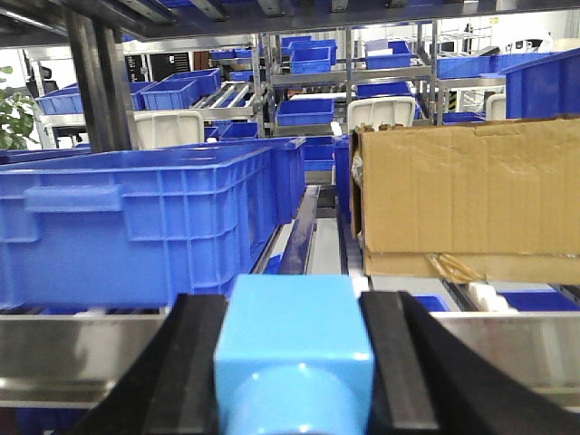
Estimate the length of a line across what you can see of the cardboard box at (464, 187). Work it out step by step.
Actual size ≈ 18.7 cm
Edges: (464, 125), (464, 282)
Apparent size = 282 − 125 = 157 px
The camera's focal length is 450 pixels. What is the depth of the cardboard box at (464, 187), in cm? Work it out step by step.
Distance = focal length × actual size ÷ apparent size = 450 × 18.7 ÷ 157 = 53.6 cm
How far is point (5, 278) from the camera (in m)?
0.521
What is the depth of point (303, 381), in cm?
8.2
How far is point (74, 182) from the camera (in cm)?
48.3
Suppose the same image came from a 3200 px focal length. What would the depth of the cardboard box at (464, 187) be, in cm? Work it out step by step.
Distance = focal length × actual size ÷ apparent size = 3200 × 18.7 ÷ 157 = 381.1 cm
